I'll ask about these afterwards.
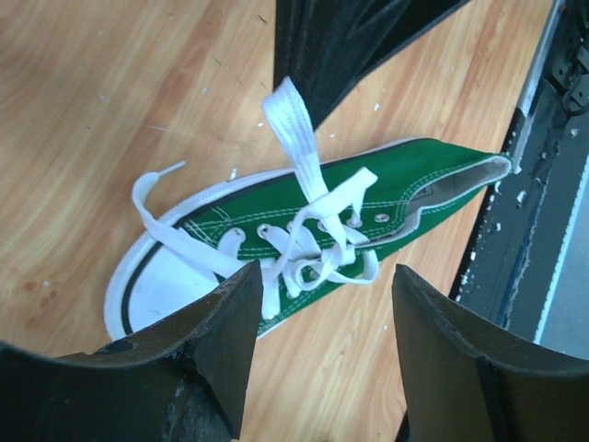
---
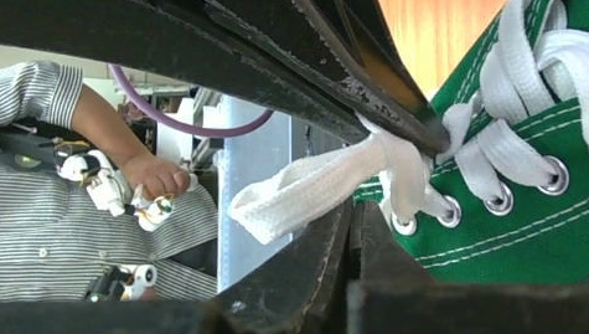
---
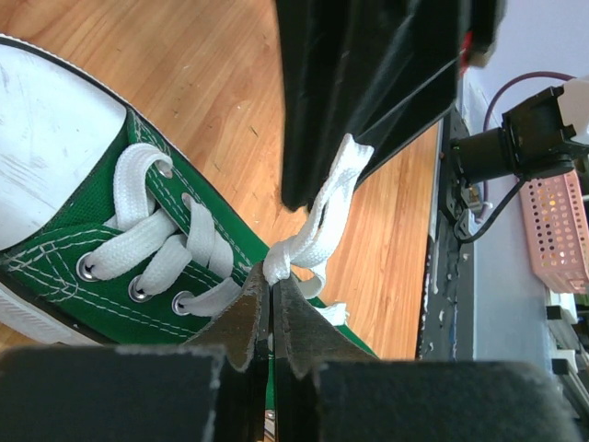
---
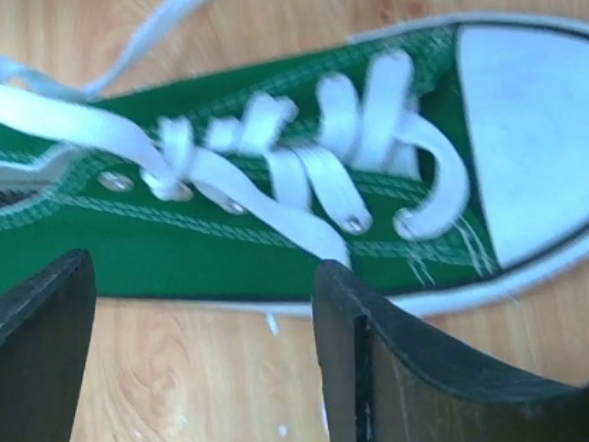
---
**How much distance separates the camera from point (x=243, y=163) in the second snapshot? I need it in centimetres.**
72 cm

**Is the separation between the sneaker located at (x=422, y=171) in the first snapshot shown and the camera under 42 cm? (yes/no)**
yes

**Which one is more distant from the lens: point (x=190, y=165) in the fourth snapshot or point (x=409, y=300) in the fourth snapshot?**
point (x=409, y=300) in the fourth snapshot

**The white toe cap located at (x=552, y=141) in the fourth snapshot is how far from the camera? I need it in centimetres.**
17 cm

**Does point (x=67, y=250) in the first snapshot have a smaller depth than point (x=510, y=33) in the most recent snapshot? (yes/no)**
no

